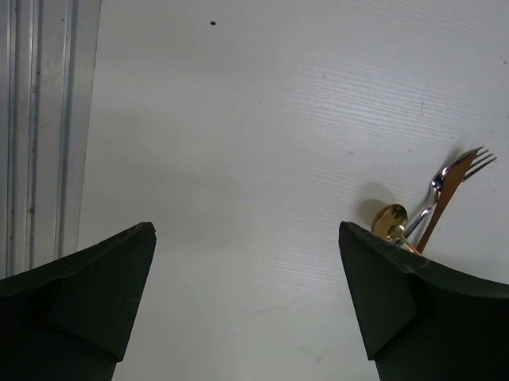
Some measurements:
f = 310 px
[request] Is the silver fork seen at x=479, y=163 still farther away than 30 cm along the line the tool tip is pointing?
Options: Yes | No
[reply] No
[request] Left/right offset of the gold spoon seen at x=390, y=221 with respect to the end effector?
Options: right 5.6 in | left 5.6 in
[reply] right 5.6 in
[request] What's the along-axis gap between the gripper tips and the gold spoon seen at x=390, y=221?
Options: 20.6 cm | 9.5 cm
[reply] 9.5 cm
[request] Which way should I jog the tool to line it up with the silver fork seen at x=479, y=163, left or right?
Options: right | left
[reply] right
